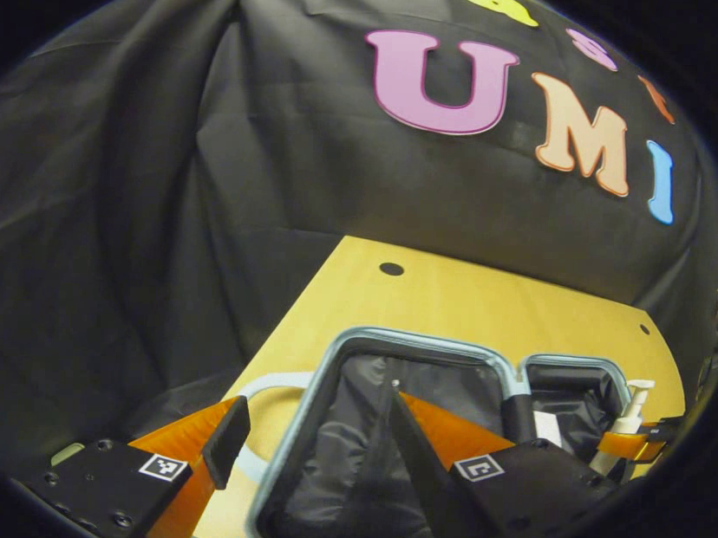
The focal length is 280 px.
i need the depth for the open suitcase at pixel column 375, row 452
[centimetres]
approximately 20.5 cm
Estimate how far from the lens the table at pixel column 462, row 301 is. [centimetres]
approximately 53.2 cm
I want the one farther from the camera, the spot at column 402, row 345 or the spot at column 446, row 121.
the spot at column 446, row 121
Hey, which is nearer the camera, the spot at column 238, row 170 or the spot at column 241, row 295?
the spot at column 238, row 170
